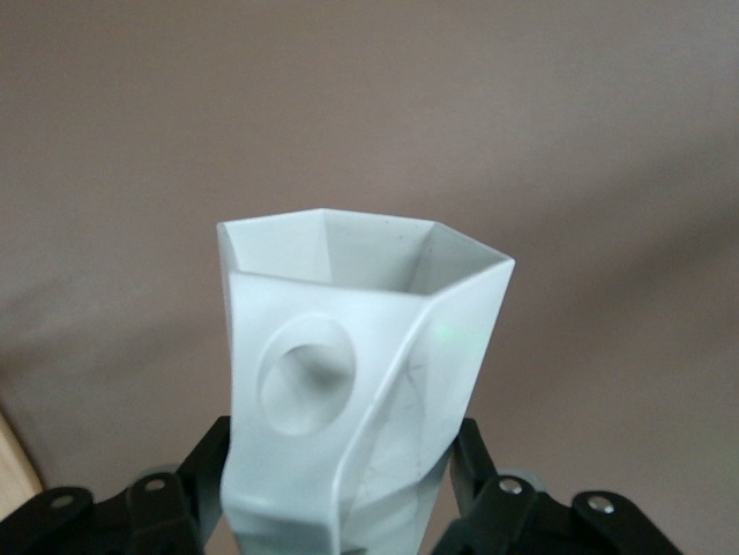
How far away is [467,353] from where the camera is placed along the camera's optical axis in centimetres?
13.7

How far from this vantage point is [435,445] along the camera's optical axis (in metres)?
0.140

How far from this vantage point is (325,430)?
0.359ft

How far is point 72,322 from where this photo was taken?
408 millimetres

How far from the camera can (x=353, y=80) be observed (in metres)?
0.453

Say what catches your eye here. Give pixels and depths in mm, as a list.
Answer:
- cup (348, 335): 112 mm

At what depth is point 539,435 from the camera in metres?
0.525

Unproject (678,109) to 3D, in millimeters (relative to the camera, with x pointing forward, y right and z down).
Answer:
(544, 375, -212)

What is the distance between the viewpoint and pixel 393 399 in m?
0.115

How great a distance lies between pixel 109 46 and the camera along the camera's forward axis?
402mm

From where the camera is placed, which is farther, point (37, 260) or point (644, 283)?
point (644, 283)

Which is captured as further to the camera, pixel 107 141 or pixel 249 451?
pixel 107 141

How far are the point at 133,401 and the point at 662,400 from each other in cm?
61.3

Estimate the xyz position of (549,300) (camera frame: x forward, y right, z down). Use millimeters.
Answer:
(518, 204, 20)

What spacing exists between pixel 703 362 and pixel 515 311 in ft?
0.929

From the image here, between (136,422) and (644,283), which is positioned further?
(644,283)

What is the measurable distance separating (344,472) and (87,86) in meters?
0.444

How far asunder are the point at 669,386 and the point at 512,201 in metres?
0.320
